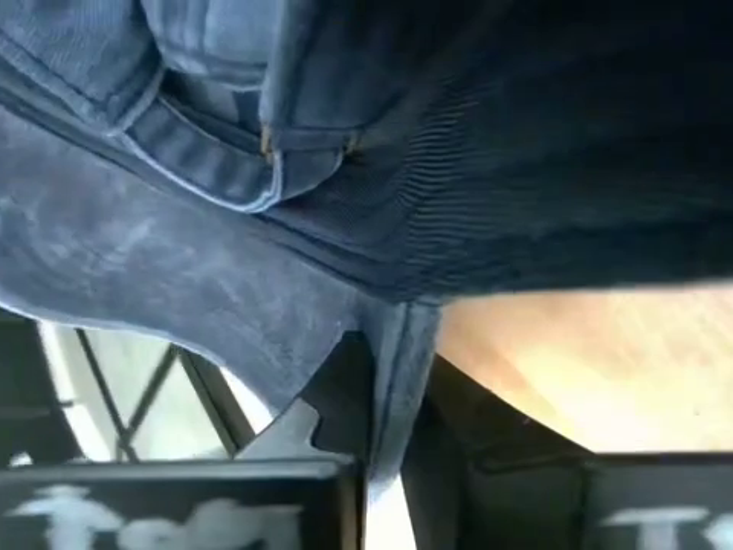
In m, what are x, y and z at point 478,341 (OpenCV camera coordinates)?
(0.029, 0.017, 0.129)

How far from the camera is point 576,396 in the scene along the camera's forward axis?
115 millimetres

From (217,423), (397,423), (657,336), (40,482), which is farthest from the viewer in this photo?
(217,423)

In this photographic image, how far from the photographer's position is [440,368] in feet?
0.282

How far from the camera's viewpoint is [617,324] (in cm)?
11.0

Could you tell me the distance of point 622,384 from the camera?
0.109 metres

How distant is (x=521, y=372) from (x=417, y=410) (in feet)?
0.170

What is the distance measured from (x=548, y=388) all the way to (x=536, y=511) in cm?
7.9

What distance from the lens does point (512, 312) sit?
124mm

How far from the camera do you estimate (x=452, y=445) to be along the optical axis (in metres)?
0.065

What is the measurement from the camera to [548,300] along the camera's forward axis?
118mm

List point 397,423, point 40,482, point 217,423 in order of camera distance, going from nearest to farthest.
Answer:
point 40,482 < point 397,423 < point 217,423

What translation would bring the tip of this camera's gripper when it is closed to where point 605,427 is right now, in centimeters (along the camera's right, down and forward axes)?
(4.7, 1.5, 0.2)

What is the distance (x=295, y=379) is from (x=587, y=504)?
100mm

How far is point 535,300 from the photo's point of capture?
120 millimetres

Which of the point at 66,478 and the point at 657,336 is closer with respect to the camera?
the point at 66,478

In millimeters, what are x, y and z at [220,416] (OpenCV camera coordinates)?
(-59, 57, 196)

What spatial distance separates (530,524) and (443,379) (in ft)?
0.119

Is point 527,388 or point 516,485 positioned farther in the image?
point 527,388

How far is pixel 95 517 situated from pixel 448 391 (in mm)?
52

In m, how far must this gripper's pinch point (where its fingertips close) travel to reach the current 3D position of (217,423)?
0.118

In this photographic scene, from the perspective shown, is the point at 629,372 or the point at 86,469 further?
the point at 629,372

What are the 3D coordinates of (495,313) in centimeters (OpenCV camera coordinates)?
(3.2, 1.0, 12.6)

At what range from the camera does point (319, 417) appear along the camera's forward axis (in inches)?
2.65

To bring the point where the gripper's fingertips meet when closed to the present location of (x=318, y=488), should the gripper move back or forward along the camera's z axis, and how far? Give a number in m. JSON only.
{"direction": "back", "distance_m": 0.074}

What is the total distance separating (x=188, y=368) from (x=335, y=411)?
159 millimetres

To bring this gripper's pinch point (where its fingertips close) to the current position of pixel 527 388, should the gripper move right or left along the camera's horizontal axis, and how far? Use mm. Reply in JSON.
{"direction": "right", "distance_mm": 34}
